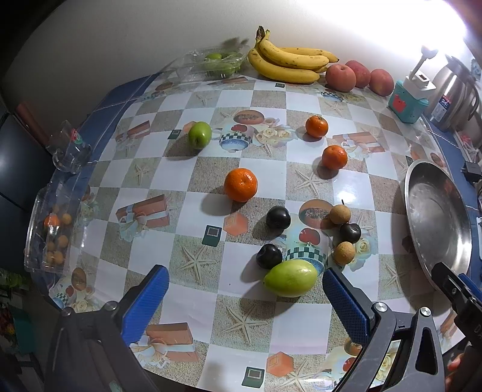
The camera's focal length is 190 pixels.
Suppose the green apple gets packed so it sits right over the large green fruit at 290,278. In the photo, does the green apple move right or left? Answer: right
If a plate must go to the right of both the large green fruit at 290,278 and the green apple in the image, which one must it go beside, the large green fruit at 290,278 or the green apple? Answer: the large green fruit
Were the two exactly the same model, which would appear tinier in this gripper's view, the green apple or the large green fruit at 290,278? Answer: the green apple
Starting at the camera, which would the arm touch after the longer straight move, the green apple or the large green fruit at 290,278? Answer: the green apple
